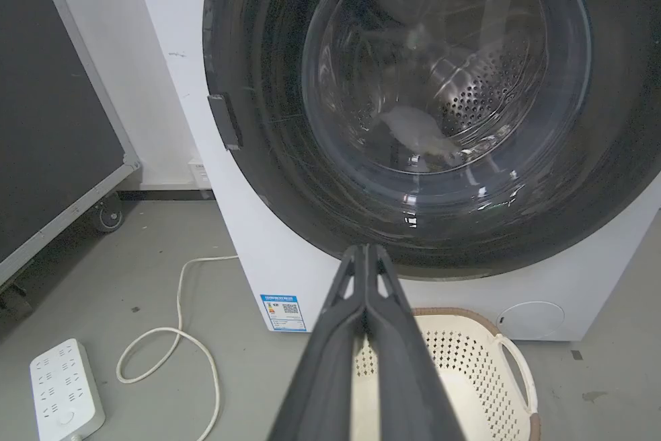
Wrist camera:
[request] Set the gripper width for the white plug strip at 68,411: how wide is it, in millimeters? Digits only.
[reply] 117
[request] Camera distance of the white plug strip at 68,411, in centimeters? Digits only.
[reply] 57.1
